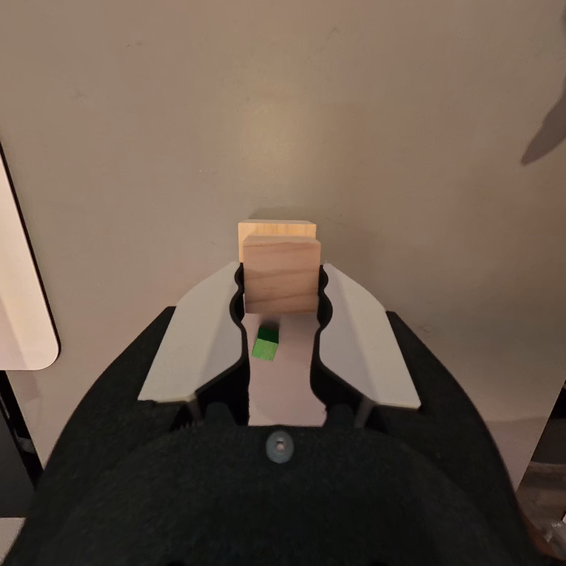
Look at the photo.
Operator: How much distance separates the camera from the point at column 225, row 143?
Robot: 0.182 metres.
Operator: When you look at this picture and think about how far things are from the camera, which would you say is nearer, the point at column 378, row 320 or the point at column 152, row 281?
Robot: The point at column 378, row 320.
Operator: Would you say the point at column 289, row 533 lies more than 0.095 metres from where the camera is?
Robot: No.
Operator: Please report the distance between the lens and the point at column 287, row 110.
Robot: 0.176 metres.
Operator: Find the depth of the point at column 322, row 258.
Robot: 0.210 metres.
